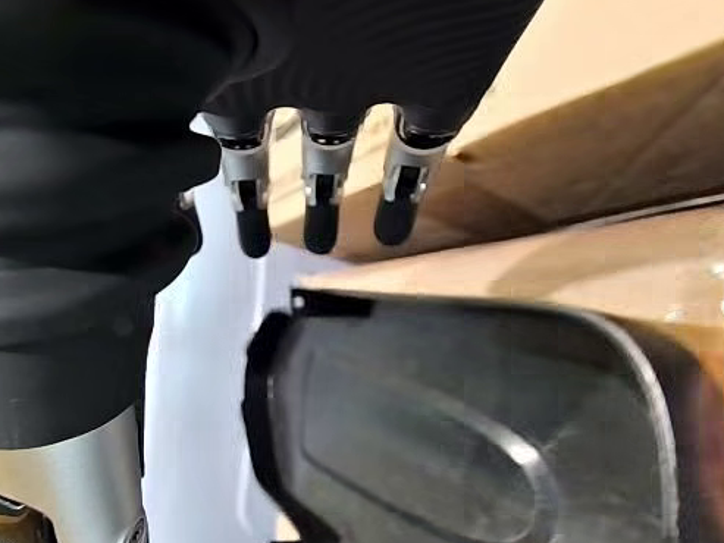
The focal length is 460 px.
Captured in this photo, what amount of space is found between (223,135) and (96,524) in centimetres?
10.0

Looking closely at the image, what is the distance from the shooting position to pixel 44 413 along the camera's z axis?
57mm

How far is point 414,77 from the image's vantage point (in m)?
0.089

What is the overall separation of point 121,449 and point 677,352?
131mm

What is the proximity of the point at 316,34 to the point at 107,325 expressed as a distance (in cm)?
5.2

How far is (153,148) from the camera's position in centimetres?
5.2

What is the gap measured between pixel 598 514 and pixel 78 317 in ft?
0.504

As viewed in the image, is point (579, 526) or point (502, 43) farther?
point (579, 526)

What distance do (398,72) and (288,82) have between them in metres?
0.019

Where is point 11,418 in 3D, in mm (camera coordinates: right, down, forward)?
(-47, 20, 55)

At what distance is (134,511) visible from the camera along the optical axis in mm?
76

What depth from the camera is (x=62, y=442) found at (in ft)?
0.198

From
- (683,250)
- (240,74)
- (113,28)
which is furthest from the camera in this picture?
(683,250)

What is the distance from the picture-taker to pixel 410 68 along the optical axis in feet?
0.282

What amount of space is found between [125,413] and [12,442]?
0.015 m

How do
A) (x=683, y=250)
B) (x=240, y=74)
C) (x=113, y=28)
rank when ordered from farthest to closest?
(x=683, y=250) > (x=240, y=74) > (x=113, y=28)

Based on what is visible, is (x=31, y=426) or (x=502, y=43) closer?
(x=31, y=426)

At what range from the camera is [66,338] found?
0.053m

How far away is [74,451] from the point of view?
6.2cm

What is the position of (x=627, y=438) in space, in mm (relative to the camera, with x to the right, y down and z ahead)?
(76, 49, 141)

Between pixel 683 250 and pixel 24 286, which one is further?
pixel 683 250

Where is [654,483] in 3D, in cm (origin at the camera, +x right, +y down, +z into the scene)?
(8.0, 5.9, 13.3)

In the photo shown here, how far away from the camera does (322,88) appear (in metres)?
0.089
